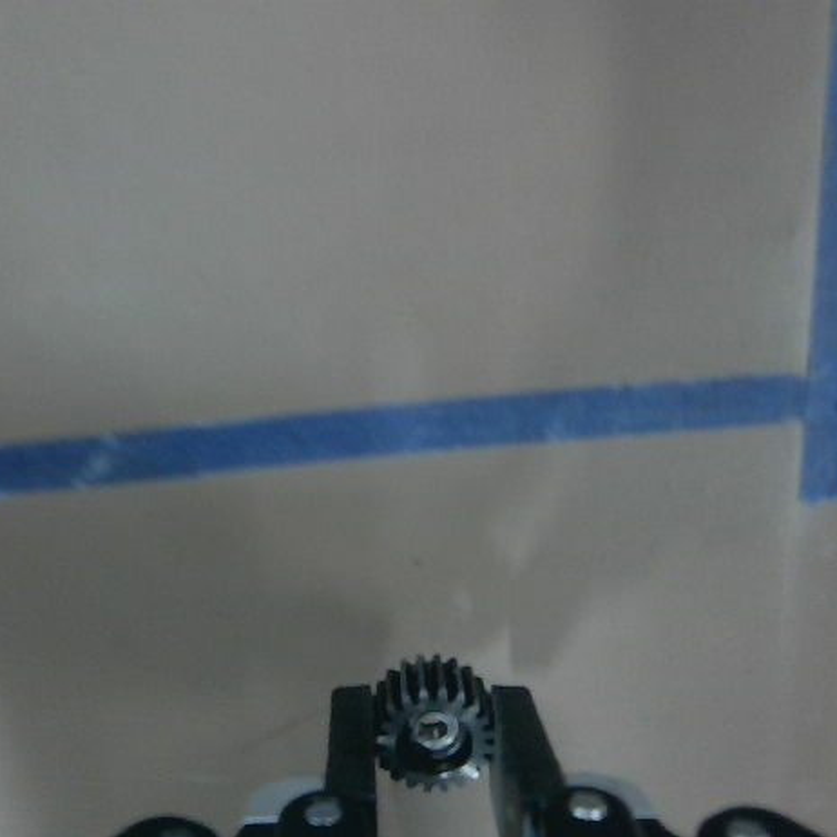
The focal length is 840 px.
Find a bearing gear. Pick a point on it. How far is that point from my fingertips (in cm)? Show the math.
Where the fingertips would meet: pixel (430, 739), depth ≈ 16.0 cm
Bearing gear: pixel (435, 711), depth ≈ 14.6 cm
Ahead = object depth - fingertip depth = 14.6 - 16.0 = -1.4 cm
Right of the fingertips ≈ 0.0 cm
Down from the fingertips ≈ -1.0 cm
Distance = √(ahead² + right² + down²) = √((-1.4)² + 0.0² + (-1.0)²) = 1.7 cm
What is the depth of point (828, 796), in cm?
20.4
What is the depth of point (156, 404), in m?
0.178
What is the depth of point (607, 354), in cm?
17.5
